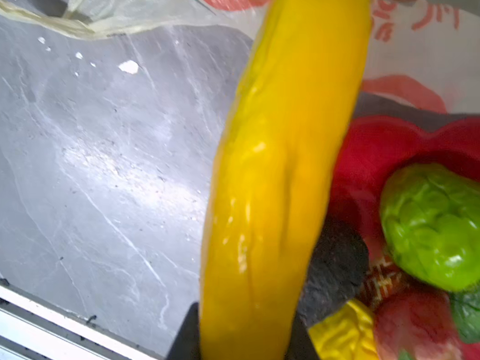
From the camera's view, does the bright green bumpy fruit at (446, 226) add to the count of things on the gripper's left side? no
If the yellow banana were pushed sideways until it fit snugly against the bright green bumpy fruit at (446, 226), which way would it travel in the photo, left or right? right
Is it correct to say that the strawberry at (415, 327) sits nearer to the camera than the yellow banana? no
Would the camera flash's light be weaker by the time it reached the strawberry at (415, 327) than at the yellow banana? yes
To carry something from the strawberry at (415, 327) over to the yellow banana, which direction in the camera image does the arm travel, right or left? left
Should a centred tool travel towards or away from the right side of the frame to grab the strawberry at (415, 327)? towards
